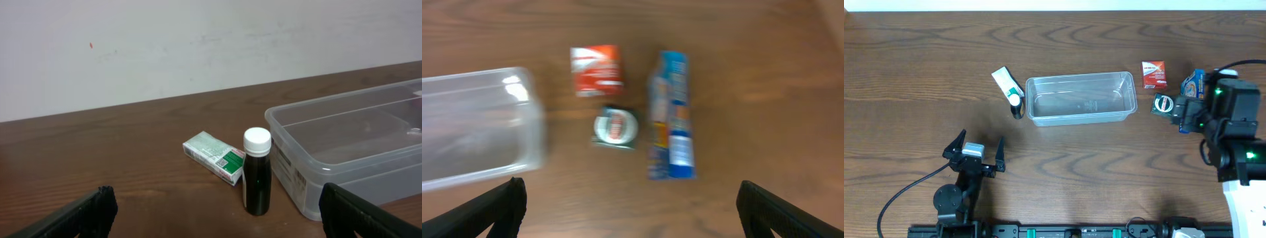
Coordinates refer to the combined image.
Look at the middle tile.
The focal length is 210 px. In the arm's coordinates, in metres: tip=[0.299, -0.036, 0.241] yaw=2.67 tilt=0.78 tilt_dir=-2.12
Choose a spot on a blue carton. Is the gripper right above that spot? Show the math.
Blue carton: at (671, 116)
Going straight down, the gripper lands at: (619, 196)
Error right in the image ≈ 0.062 m
Error up in the image ≈ 0.094 m
Image right, in the arm's axes = (cos(yaw), sin(yaw)) = (cos(2.67), sin(2.67)) = (-0.891, 0.454)
Image up, in the arm's axes = (-sin(yaw), cos(yaw)) = (-0.454, -0.891)
Move = error right × image right + error up × image up = 0.062 × (-0.891, 0.454) + 0.094 × (-0.454, -0.891) = (-0.098, -0.056) m
New position = tip + move = (0.299, -0.036) + (-0.098, -0.056) = (0.201, -0.092) m
Distance to move = √((-0.098)² + (-0.056)²) = 0.113 m
Lined up (within 0.02 m)? 0.113 ≥ 0.02, so no
